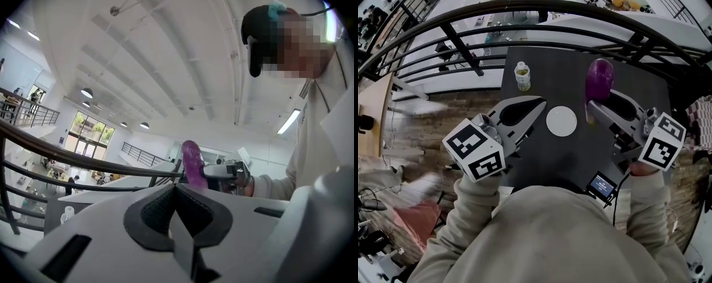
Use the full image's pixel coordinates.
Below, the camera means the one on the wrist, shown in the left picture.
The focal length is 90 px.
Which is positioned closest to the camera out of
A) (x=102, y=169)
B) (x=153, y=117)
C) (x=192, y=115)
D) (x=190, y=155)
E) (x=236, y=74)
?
(x=190, y=155)

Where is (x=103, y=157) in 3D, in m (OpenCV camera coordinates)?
(-5.598, 1.248, 5.634)

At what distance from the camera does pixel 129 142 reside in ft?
22.319

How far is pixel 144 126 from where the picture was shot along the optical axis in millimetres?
4440

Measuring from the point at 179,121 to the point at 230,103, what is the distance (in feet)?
9.507

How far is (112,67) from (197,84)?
3.403 metres

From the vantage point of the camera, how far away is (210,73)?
1.962 m

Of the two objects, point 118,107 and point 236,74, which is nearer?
point 236,74

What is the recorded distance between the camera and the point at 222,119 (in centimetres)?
373.6

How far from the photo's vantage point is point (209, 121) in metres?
4.115

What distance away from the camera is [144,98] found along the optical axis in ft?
13.144

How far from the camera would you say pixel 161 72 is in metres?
2.499

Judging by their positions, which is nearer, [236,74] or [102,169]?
[102,169]

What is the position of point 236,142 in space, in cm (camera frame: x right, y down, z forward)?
(240.3, 5.4, 326.6)

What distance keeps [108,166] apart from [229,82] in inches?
118.97

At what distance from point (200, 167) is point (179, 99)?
3984 millimetres

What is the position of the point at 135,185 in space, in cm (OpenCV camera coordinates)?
(-127.0, 134.0, 241.5)

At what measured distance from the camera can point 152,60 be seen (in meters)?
2.097

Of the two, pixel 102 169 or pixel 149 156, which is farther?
pixel 149 156

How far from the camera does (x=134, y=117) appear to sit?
6309 mm

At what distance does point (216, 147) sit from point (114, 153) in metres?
7.131

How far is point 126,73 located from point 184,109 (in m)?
3.055

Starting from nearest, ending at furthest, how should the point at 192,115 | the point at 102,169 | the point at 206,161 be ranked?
the point at 102,169, the point at 192,115, the point at 206,161
